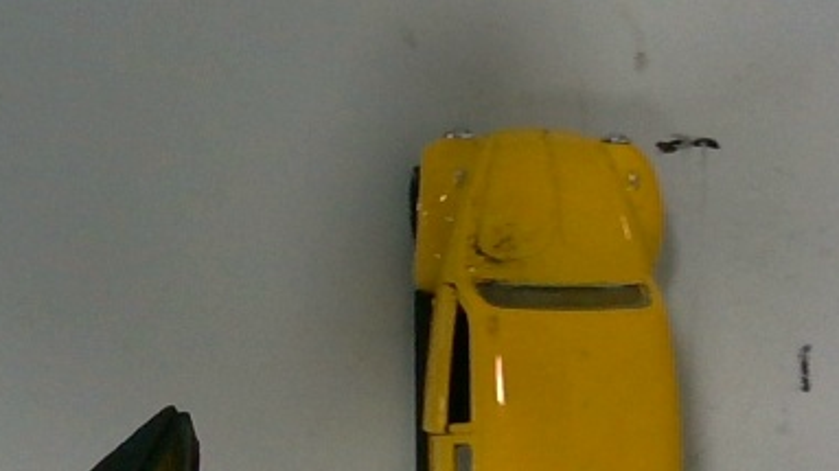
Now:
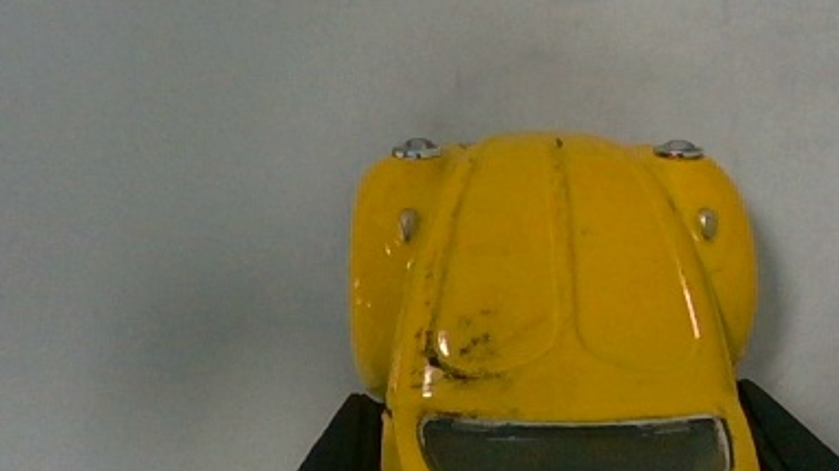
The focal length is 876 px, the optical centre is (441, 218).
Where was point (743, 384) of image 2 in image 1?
on the gripper
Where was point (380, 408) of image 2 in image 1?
on the gripper
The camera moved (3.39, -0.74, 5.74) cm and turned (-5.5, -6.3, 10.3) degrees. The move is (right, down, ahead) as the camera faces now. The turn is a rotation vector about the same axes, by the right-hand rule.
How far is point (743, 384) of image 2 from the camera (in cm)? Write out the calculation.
Same point in image 1: it moves with the camera, so can't triangulate
Estimated depth ≈ 9.6 cm
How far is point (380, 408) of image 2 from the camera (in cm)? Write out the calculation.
Same point in image 1: it moves with the camera, so can't triangulate
Estimated depth ≈ 9.7 cm
